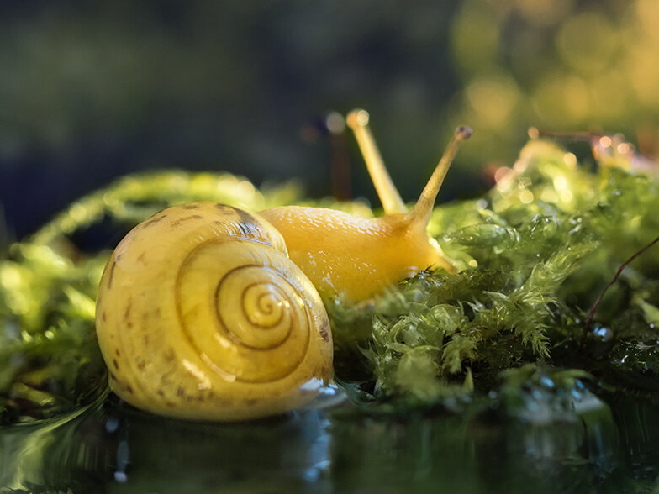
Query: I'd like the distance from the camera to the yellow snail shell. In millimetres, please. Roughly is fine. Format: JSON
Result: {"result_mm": 57}
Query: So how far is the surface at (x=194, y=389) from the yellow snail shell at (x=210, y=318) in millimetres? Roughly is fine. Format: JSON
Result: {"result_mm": 4}
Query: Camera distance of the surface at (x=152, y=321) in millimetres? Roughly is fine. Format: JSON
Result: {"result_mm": 56}
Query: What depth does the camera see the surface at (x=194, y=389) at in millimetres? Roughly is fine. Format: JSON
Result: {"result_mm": 56}
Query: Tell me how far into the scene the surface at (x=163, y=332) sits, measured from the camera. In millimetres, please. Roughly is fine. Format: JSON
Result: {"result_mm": 56}
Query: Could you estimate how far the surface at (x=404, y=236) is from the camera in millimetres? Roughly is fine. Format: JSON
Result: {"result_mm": 70}
